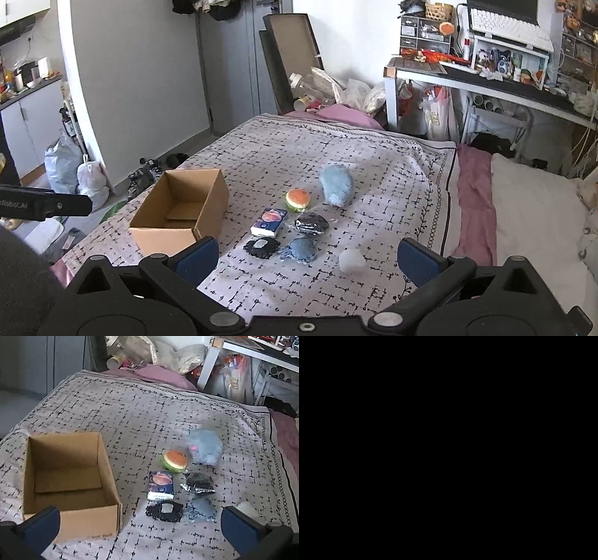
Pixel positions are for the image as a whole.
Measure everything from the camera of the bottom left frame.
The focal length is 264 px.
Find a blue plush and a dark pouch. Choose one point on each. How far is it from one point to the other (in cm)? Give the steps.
Blue plush: at (203, 445), depth ~ 60.8 cm
Dark pouch: at (198, 484), depth ~ 53.0 cm
Offset across the image ~ 8.4 cm
Depth offset = 60.8 - 53.0 = 7.8 cm
Total distance = sqrt(offset across the image**2 + depth offset**2) = sqrt(8.4**2 + 7.8**2) = 11.5 cm
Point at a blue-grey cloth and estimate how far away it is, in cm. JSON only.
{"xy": [201, 510], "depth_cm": 49.7}
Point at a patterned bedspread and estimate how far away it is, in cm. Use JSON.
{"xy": [130, 418], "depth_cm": 77.5}
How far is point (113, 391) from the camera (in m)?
0.892
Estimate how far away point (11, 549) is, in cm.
7.3
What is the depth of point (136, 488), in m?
0.555
